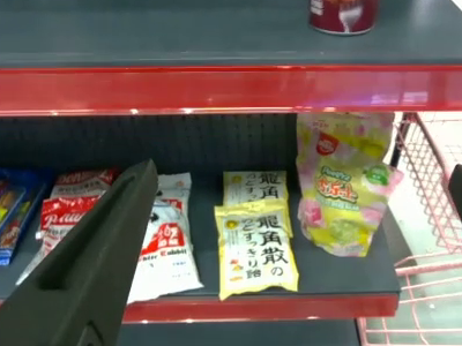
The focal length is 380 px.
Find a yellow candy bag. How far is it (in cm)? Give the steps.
Position in the image: (256, 255)
Endpoints: (219, 252), (289, 244)
Size in the image = sqrt((289 - 219)^2 + (252 - 244)^2) = 70 px
True size ≈ 11.6 cm
Distance from the camera = focal length * true size / size in the image = 380 * 11.6 / 70 = 63.0 cm
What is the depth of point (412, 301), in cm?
104.3
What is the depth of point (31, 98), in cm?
31.3
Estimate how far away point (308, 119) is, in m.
0.644
